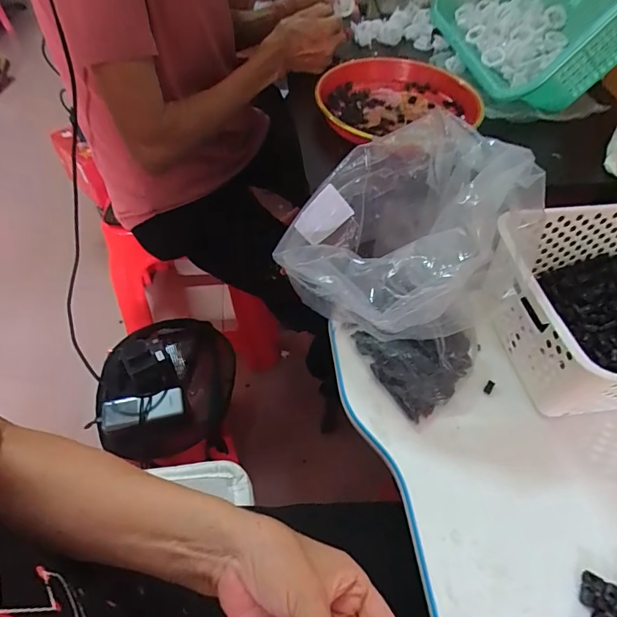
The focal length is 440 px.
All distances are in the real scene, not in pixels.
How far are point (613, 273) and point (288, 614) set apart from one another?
0.530 metres

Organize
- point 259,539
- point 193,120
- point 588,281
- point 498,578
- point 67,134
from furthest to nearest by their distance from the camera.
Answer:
point 67,134, point 193,120, point 588,281, point 498,578, point 259,539

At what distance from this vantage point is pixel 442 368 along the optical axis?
0.456m

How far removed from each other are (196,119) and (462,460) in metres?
0.574

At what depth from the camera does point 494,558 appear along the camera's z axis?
0.367 metres

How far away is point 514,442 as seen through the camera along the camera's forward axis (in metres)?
0.436

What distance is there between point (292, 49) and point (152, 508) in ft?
2.338

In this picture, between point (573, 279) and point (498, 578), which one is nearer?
point (498, 578)

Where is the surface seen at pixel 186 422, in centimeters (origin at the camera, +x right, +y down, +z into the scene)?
(-20.3, 18.9, 72.2)

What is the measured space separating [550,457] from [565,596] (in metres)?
0.117

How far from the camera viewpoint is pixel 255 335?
1.272 meters

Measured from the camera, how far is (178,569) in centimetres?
29.1

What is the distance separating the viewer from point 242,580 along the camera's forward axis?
27.5 centimetres

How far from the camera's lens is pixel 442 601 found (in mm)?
345

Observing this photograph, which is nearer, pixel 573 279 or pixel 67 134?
pixel 573 279

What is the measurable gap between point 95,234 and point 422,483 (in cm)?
150.4

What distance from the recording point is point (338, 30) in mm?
747

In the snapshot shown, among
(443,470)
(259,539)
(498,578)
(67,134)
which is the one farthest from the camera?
(67,134)

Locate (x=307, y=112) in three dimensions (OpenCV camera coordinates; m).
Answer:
(-0.002, -0.346, 0.770)

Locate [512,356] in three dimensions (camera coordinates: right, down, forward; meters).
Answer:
(0.228, 0.054, 0.487)

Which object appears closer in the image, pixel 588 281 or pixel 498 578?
pixel 498 578

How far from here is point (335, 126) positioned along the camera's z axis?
59.2 cm

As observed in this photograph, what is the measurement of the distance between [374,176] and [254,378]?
2.635 feet
